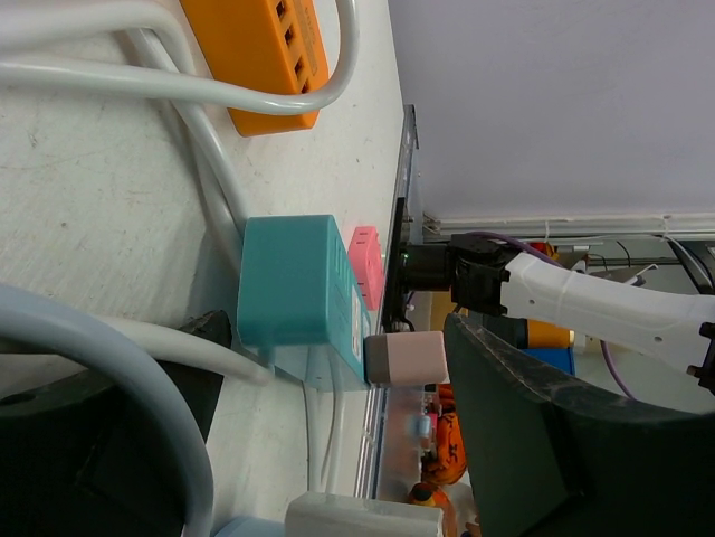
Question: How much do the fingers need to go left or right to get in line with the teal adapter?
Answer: 0.4 inches to the left

